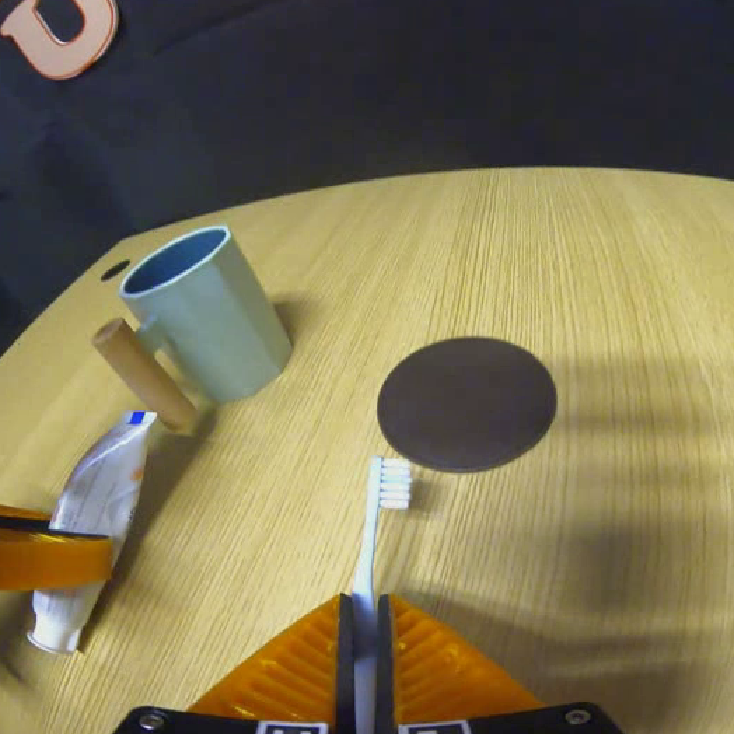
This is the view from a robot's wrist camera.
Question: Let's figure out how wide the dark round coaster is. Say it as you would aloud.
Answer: Nine centimetres.

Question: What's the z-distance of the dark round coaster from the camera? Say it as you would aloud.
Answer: Twenty-two centimetres.

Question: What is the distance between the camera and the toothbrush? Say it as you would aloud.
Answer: Eighteen centimetres.

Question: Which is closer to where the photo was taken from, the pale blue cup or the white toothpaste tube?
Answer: The white toothpaste tube.

